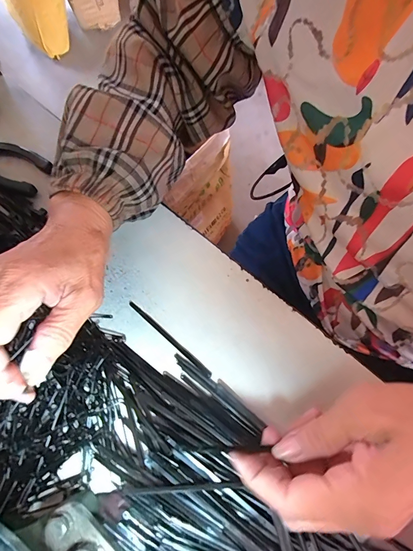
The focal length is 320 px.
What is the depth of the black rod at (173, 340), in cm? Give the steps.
Edges: (130, 301), (211, 376)
Physical span ≈ 9.9 cm
Span in pixels = √((211 − 130)² + (376 − 301)²) = 110 px
Depth = focal length × physical span ÷ span in pixels = 320 × 9.9 ÷ 110 = 28.8 cm
